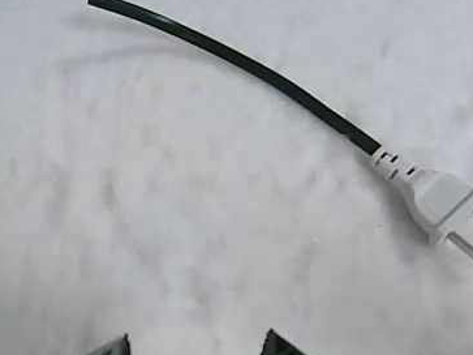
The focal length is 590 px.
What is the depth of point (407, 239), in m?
0.20
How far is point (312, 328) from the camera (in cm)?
19.8
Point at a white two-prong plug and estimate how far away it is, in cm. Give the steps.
Location: (441, 199)
Edge pixels: (428, 235), (453, 175)
Span in the image = sqrt((453 - 428)^2 + (235 - 175)^2) = 65 px
Physical span ≈ 2.2 cm
Depth = focal length * physical span / span in the image = 590 * 2.2 / 65 = 20.0 cm
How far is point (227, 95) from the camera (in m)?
0.23
